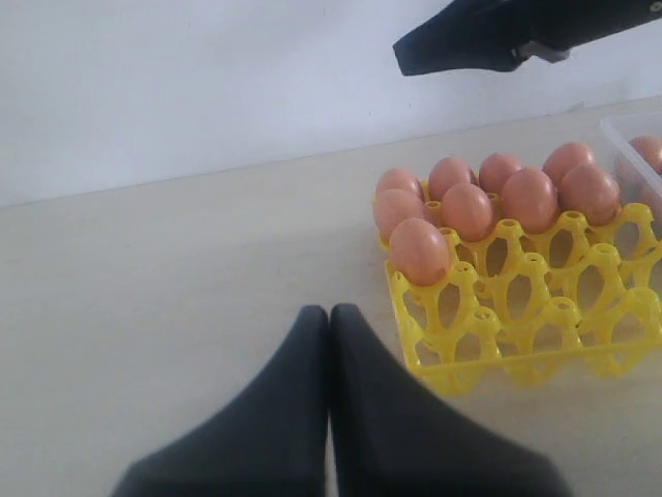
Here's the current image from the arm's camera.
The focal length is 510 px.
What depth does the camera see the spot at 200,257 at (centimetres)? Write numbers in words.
fifty-one centimetres

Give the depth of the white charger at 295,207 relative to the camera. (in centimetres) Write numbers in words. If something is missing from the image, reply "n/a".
n/a

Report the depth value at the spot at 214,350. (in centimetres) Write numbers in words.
thirty-nine centimetres

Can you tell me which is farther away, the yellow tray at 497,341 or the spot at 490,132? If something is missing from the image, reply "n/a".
the spot at 490,132

